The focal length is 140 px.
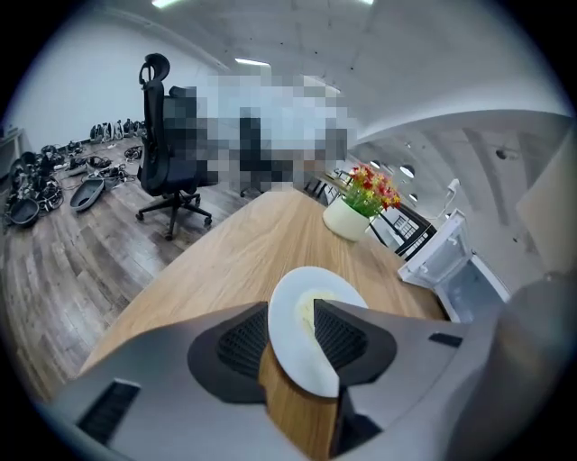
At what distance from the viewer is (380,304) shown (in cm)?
21.9

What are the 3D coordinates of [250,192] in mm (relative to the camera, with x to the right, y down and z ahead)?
(-632, -668, 2031)

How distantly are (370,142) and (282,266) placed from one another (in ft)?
23.66

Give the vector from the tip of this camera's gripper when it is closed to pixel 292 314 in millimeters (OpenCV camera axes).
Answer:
(-6, 32, 25)

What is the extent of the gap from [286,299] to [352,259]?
0.21 metres

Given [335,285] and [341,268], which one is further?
[341,268]

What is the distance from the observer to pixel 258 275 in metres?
0.16

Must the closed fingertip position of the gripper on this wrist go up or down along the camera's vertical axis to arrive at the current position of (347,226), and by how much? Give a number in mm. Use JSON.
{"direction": "up", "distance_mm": 75}

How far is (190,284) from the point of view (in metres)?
0.11

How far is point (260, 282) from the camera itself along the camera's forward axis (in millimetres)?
151

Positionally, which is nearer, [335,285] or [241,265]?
[241,265]

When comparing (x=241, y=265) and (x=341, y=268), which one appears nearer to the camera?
(x=241, y=265)

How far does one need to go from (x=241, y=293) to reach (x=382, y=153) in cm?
728.1

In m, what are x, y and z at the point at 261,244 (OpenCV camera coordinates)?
(-0.043, 0.014, 0.199)

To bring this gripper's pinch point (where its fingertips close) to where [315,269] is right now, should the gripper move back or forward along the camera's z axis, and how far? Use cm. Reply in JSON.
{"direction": "forward", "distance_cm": 8.4}

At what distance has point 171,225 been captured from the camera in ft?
2.85

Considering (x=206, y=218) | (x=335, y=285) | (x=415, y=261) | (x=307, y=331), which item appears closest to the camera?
(x=307, y=331)

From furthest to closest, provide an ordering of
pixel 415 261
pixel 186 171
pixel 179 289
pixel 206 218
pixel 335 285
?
pixel 206 218, pixel 186 171, pixel 415 261, pixel 335 285, pixel 179 289

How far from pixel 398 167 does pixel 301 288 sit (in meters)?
7.17

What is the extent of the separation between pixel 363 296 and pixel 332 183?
63.15 inches

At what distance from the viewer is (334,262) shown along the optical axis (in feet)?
0.83

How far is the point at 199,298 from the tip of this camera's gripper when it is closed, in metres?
0.09

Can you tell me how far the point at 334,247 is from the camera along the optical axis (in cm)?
30.0

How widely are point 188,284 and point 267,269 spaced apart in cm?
9.1

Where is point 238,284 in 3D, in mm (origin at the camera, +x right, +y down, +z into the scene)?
(-56, 53, 137)

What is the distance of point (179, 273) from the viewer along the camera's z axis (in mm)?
112

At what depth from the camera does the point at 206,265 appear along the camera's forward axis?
13.4cm
